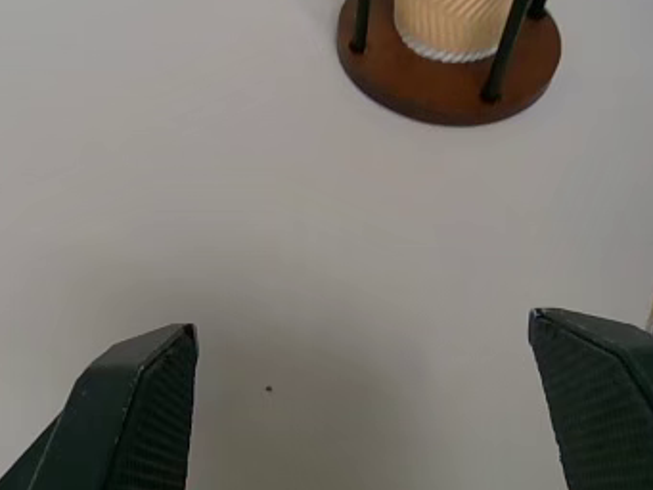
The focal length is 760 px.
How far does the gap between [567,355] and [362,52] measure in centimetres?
24.9

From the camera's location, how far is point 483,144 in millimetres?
321

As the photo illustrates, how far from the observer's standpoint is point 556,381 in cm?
9.9

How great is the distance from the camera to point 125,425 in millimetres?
72

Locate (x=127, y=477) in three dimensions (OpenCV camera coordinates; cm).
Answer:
(-1.9, 2.2, 7.0)

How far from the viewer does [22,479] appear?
2.61 inches

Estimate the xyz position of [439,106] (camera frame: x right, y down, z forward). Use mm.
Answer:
(46, -57, 313)

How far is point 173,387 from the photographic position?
89 millimetres

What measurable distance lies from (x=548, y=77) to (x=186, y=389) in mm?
267

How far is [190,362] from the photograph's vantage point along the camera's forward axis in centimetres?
9.9

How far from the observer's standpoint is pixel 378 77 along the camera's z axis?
0.32 m

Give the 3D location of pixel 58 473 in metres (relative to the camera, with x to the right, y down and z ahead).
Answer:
(-0.024, 0.021, 0.066)

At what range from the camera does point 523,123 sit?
1.081 feet

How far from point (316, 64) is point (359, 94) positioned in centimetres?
2.5

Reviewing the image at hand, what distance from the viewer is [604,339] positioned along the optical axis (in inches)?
3.36
